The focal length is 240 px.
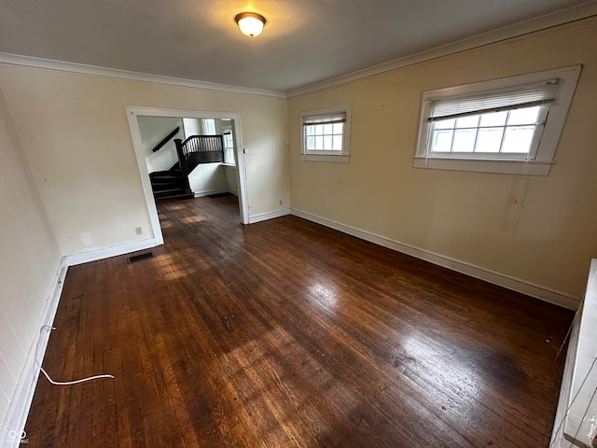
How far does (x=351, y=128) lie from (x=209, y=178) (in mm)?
5181

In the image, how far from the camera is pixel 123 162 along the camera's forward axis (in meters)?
3.35

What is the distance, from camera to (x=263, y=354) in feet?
5.98

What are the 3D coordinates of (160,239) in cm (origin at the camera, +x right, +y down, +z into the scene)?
(-224, 25, 386)

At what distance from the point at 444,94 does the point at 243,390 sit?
3.37 meters

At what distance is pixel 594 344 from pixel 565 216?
4.48 feet

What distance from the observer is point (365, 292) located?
2.54 meters

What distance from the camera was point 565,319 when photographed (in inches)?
82.0

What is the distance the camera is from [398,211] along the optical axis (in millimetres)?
3348

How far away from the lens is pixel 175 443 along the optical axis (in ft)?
4.18

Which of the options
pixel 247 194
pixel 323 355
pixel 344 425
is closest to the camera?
pixel 344 425

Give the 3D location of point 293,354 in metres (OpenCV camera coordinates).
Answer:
(-0.04, 1.00, 1.82)

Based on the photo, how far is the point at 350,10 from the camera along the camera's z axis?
179 cm

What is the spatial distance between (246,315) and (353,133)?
9.85 feet

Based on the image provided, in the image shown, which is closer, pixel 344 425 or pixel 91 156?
pixel 344 425

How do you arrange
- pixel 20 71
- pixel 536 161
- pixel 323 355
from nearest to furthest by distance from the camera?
pixel 323 355, pixel 536 161, pixel 20 71

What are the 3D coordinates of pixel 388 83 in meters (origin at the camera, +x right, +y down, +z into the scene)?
(1.17, -1.82, 3.08)

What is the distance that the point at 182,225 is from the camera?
4.79 meters

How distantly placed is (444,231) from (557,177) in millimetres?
1073

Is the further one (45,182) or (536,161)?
(45,182)

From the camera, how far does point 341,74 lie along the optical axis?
3.46 m

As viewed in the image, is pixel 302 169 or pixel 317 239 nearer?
pixel 317 239

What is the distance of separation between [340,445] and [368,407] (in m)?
0.29
